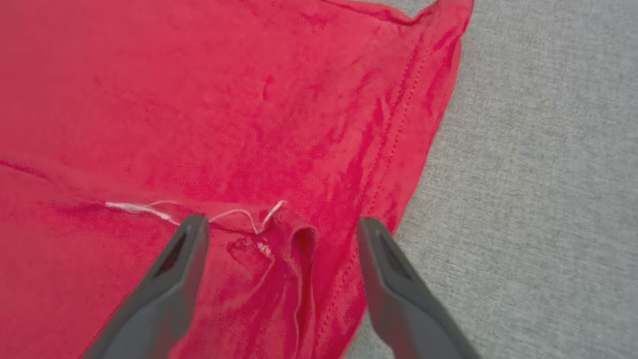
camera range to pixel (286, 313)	12.7 centimetres
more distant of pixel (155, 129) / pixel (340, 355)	pixel (155, 129)
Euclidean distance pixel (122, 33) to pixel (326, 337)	16.7 centimetres
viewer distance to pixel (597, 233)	14.2 centimetres
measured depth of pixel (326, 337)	12.3 centimetres
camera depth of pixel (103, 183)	14.5 centimetres
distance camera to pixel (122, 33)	18.0 centimetres
